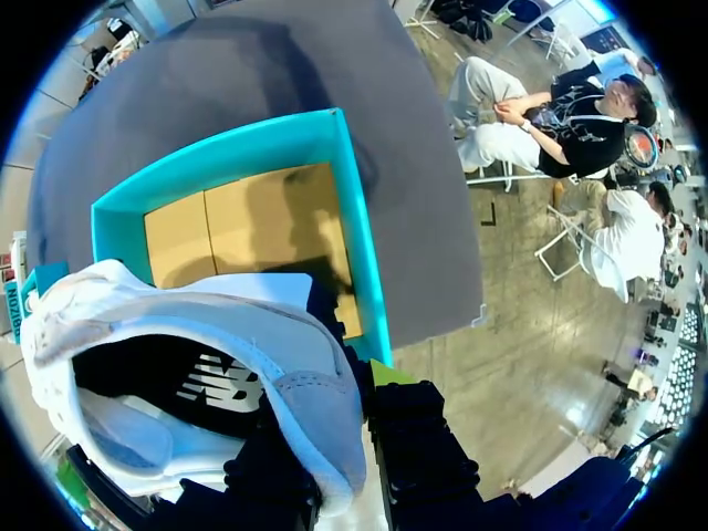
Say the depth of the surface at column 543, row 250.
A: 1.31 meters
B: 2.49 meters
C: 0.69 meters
A: 1.31 meters
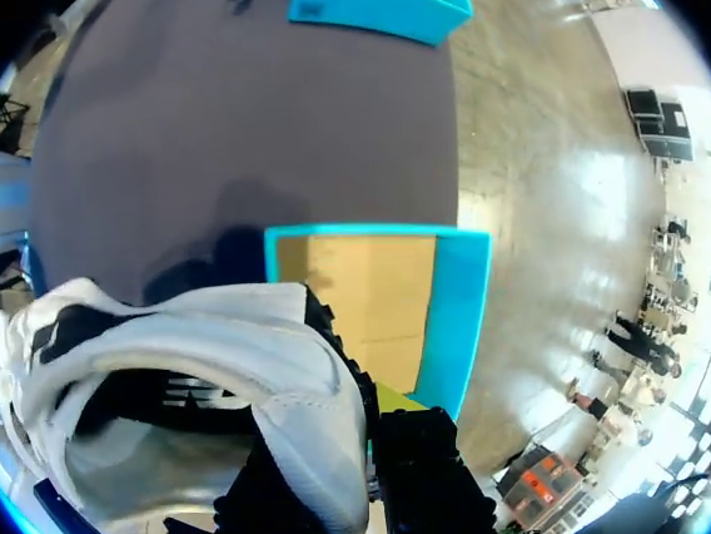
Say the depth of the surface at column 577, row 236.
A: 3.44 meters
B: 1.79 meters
B: 1.79 meters
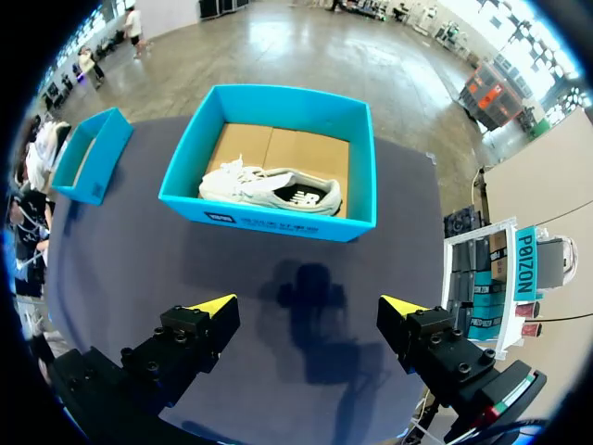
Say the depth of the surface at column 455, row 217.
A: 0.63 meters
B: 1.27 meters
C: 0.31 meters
B: 1.27 meters
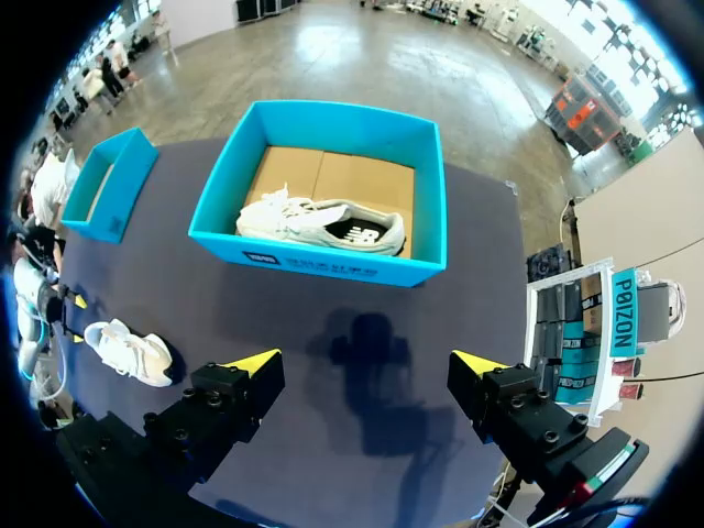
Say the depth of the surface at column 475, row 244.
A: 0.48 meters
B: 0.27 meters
A: 0.48 meters
